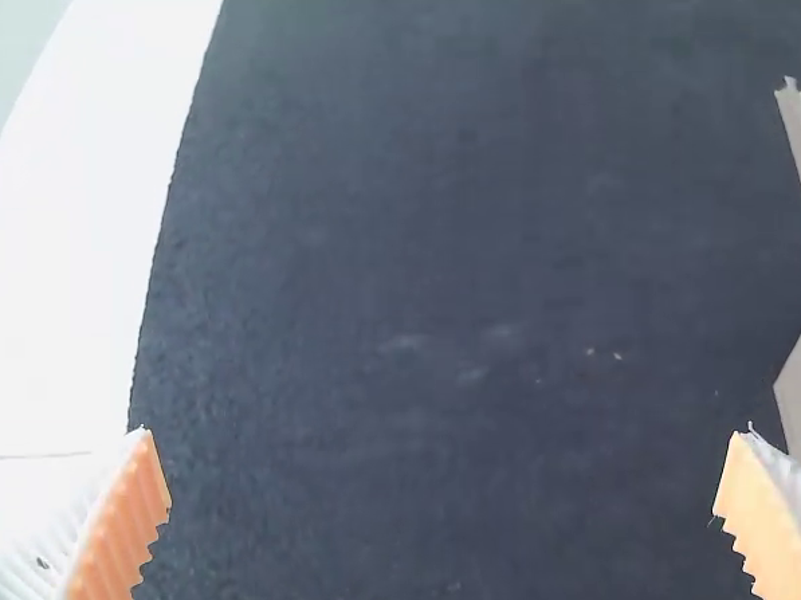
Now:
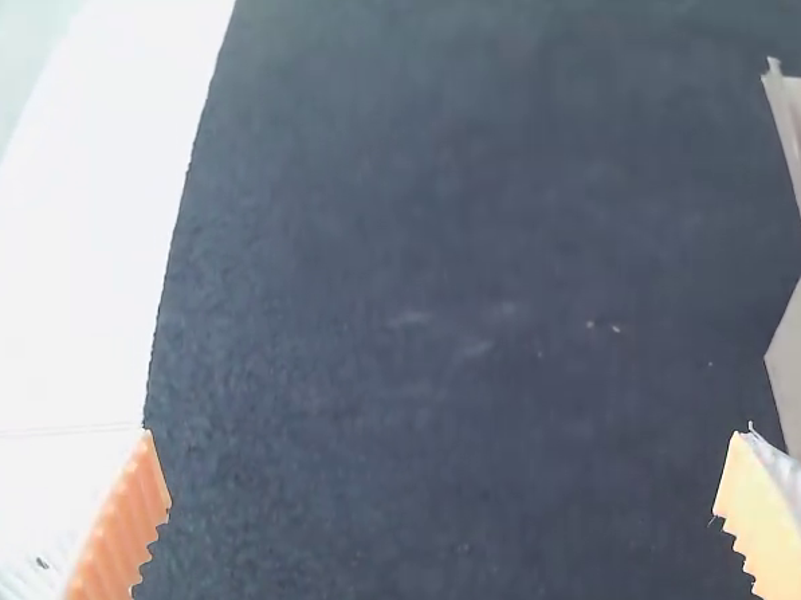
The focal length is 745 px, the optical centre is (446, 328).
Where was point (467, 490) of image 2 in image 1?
[460, 526]
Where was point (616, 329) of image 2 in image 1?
[618, 356]
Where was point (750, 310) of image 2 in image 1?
[757, 333]
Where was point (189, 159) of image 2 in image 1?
[173, 169]
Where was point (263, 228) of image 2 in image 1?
[247, 243]
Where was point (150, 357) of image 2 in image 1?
[132, 382]
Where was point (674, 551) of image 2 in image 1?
[675, 589]
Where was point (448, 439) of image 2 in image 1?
[440, 472]
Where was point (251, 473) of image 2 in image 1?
[235, 505]
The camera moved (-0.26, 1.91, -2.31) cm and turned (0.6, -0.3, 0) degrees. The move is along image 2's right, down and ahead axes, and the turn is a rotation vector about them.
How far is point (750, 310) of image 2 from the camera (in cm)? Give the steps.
Same point in image 1: (757, 333)
Lens distortion: too large to triangulate
Estimated depth: about 44.1 cm
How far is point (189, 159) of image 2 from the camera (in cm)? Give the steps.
Same point in image 1: (173, 169)
Lens distortion: too large to triangulate
Estimated depth: about 57.3 cm
